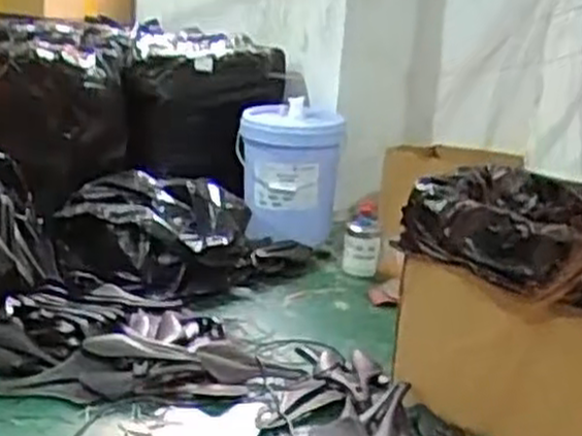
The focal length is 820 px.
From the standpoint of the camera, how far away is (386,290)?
1.922m

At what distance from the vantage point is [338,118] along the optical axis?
239.7 cm

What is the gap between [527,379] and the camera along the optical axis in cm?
136.6

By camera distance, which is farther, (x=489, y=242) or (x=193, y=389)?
(x=193, y=389)

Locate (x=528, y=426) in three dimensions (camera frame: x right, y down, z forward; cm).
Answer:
(39.7, 35.0, 138.8)

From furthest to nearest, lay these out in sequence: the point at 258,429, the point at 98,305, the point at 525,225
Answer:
the point at 98,305
the point at 258,429
the point at 525,225

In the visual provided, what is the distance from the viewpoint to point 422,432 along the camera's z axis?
1404 millimetres

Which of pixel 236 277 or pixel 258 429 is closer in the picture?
pixel 258 429

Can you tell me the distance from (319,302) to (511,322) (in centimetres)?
68.3

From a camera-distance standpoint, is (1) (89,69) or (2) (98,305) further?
(1) (89,69)

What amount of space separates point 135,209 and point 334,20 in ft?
2.853

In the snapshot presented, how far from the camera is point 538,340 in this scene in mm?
1334

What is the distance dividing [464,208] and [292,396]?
475 mm

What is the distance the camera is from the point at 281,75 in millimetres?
2173

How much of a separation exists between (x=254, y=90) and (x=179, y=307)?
0.761 meters

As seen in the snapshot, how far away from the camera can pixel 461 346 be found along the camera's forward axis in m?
1.368

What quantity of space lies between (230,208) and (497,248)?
87.8 cm

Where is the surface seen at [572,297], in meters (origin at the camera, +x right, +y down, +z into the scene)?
(0.436, 0.124, 1.298)

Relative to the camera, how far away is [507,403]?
1.384m

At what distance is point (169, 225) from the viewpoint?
6.229ft

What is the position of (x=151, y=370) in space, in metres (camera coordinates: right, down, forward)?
(-0.257, 0.280, 1.478)

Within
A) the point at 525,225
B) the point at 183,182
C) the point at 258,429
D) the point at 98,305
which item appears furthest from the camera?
the point at 183,182

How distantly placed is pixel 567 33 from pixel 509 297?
0.644m
